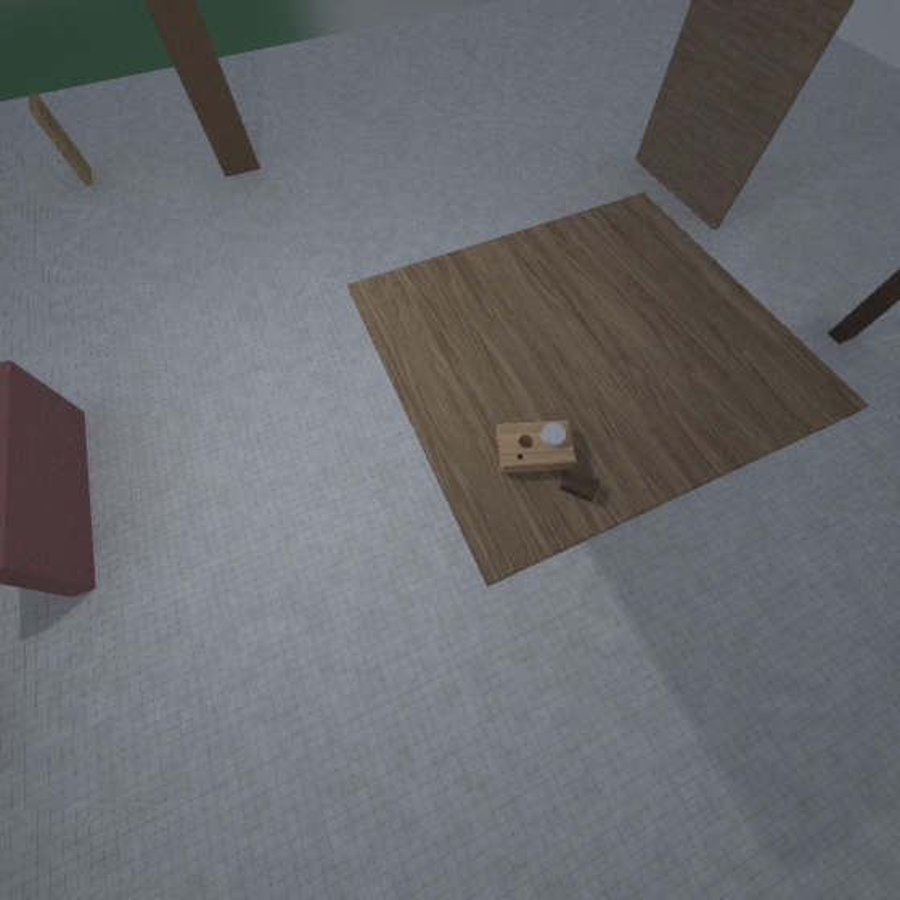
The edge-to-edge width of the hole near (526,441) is 1 inch.
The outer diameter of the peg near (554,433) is 2 inches.
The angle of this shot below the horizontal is 63°.
